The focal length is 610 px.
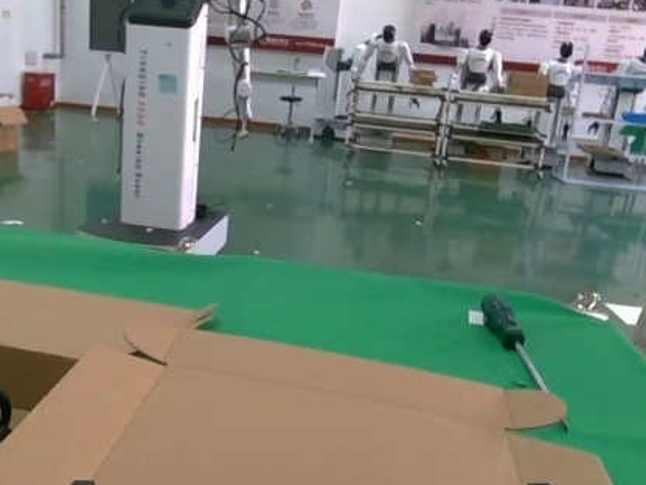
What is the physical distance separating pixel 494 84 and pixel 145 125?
4.548 metres

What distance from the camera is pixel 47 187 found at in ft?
13.842

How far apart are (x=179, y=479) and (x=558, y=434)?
33.0cm

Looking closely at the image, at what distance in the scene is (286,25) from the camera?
666.0 cm

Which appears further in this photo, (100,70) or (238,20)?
(100,70)

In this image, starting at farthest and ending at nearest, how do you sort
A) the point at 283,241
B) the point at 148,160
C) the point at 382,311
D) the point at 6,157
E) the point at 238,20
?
the point at 6,157, the point at 283,241, the point at 238,20, the point at 148,160, the point at 382,311

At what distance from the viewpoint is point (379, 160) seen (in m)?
6.137

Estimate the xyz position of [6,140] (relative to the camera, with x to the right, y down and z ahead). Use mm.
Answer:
(-2853, -922, 5239)

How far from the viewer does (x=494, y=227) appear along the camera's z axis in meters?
4.358

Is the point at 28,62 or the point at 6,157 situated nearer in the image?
the point at 6,157

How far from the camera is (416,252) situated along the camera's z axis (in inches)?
144.99

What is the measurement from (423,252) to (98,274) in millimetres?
3104

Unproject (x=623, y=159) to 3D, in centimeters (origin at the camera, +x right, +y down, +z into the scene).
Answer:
(275.0, -76.5, 585.6)

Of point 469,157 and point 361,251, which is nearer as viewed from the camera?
point 361,251

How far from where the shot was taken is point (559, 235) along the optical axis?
4317 millimetres

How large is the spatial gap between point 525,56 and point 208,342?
265.65 inches

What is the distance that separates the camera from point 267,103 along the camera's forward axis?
6.898 m

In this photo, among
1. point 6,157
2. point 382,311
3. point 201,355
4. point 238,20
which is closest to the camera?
point 201,355

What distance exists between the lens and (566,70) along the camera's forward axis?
235.04 inches

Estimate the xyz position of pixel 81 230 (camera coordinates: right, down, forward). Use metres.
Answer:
(-1.006, -0.049, 2.453)

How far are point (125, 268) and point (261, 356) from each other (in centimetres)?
36.2

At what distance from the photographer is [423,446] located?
380mm

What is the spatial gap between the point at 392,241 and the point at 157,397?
3480 millimetres
